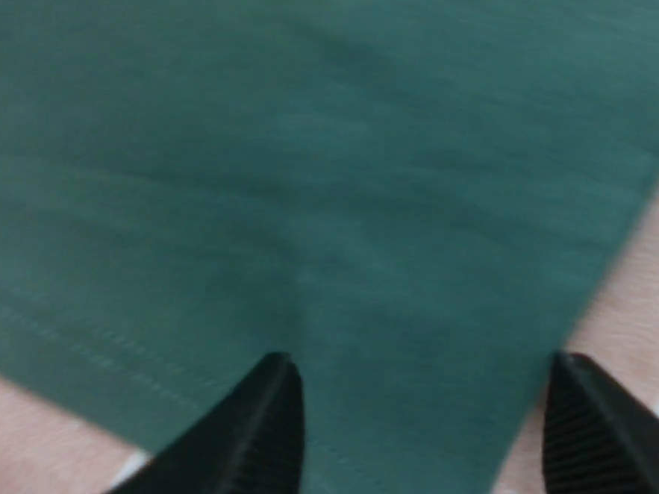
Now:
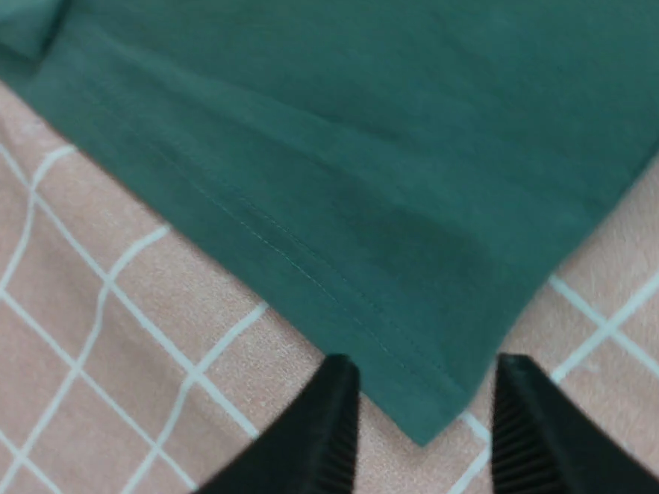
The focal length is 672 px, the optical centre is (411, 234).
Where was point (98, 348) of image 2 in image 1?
out of view
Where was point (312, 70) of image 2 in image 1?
[122, 110]
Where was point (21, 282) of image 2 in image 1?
out of view
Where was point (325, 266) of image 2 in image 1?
[211, 388]
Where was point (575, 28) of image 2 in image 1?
out of view
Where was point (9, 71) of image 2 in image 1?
out of view
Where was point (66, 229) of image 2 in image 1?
out of view
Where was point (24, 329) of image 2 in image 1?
out of view
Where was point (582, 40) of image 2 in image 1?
[529, 1]
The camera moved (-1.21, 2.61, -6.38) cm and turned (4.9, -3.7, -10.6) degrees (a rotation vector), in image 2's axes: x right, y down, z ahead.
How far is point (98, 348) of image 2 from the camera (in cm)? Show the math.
Match in image 1: out of view, so can't triangulate
Estimated depth: about 23.1 cm
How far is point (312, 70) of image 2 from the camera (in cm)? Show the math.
Match in image 1: (122, 110)
Lens distortion: small
Without the rotation = (122, 110) rotated by (-4.9, 3.7, 10.6) degrees = (197, 126)
Parallax in x = 197 - 312 = -115 px
Pixels from centre = 197 - 411 = -214 px
Depth = (focal length * move right - pixels from centre * move ahead) / parallax = (672 * (-1.21) - (-214) * (-6.38)) / (-115) = (-813.12 - 1365.32) / (-115) = -2178.44 / (-115) = 18.9 cm
